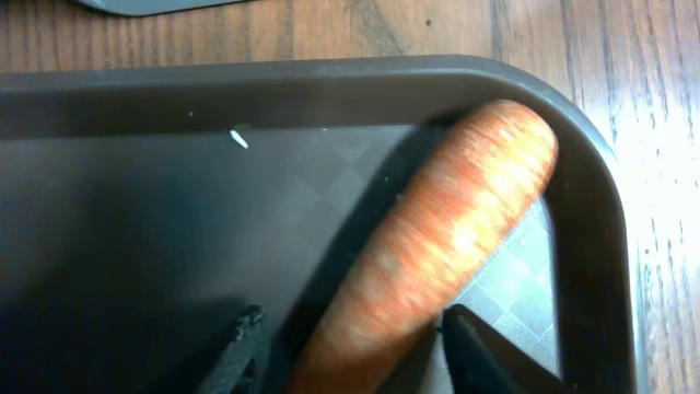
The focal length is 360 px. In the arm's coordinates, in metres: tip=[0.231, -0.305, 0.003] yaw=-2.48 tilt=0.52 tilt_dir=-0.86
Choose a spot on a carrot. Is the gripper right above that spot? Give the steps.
Carrot: pixel (475, 187)
Going straight down, the gripper lands at: (348, 323)
Gap right in the image ≈ 0.029 m
Gap up in the image ≈ 0.036 m
Image right, in the arm's axes = (cos(yaw), sin(yaw)) = (cos(-2.48), sin(-2.48)) = (-0.789, -0.614)
Image up, in the arm's axes = (-sin(yaw), cos(yaw)) = (0.614, -0.789)
Move = gap right × image right + gap up × image up = 0.029 × (-0.789, -0.614) + 0.036 × (0.614, -0.789) = (-0.001, -0.046) m
New position = tip + move = (0.231, -0.305) + (-0.001, -0.046) = (0.230, -0.351) m
Distance to move = √((-0.001)² + (-0.046)²) = 0.046 m
Lined up (within 0.02 m)? 0.046 ≥ 0.02, so no
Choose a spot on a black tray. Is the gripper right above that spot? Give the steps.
Black tray: pixel (168, 226)
Going straight down, the gripper lands at: (348, 323)
Gap right in the image ≈ -0.054 m
Gap up in the image ≈ 0.025 m
Image right, in the arm's axes = (cos(yaw), sin(yaw)) = (cos(-2.48), sin(-2.48)) = (-0.789, -0.614)
Image up, in the arm's axes = (-sin(yaw), cos(yaw)) = (0.614, -0.789)
Move = gap right × image right + gap up × image up = -0.054 × (-0.789, -0.614) + 0.025 × (0.614, -0.789) = (0.058, 0.013) m
New position = tip + move = (0.231, -0.305) + (0.058, 0.013) = (0.289, -0.292) m
Distance to move = √(0.058² + 0.013²) = 0.059 m
Lined up (within 0.02 m)? 0.059 ≥ 0.02, so no
